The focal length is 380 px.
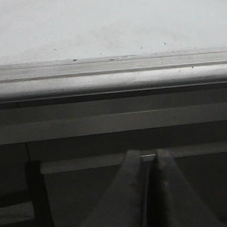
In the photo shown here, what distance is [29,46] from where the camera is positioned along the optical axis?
0.230 meters

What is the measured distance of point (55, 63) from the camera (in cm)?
23.1

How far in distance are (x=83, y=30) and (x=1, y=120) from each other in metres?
0.070

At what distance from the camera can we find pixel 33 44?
0.230m

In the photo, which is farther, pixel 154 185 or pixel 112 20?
pixel 112 20

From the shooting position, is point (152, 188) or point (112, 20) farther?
point (112, 20)

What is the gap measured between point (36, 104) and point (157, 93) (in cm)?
7.2

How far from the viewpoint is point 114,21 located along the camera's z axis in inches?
9.15

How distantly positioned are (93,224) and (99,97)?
156 millimetres

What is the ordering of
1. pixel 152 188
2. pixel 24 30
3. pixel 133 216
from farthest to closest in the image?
pixel 24 30, pixel 152 188, pixel 133 216

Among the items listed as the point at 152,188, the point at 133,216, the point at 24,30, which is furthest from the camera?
the point at 24,30

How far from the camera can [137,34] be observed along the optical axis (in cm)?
23.4

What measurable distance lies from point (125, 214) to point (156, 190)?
0.017 meters

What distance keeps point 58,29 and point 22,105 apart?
0.163 ft

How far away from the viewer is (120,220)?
0.258 ft

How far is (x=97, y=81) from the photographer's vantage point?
0.752ft

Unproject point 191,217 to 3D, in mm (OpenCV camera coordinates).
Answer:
(16, 21, 80)

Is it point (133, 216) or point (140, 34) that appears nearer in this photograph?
point (133, 216)

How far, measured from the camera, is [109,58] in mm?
234

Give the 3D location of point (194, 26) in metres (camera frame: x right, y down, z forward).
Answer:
(0.051, -0.055, 0.236)

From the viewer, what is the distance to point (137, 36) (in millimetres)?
234

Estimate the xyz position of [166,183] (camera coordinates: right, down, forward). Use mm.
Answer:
(13, 16, 93)
